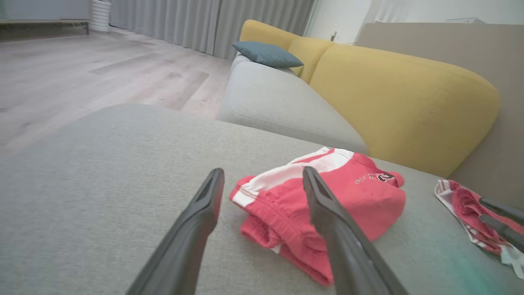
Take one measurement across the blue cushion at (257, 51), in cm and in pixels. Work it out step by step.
Physical span ≈ 65.1 cm
Endpoints: (232, 44), (303, 64)
Apparent span = √((303 − 232)² + (64 − 44)²) = 74 px
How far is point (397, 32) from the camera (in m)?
1.23
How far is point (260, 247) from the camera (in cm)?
21.0
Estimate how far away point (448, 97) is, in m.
0.58
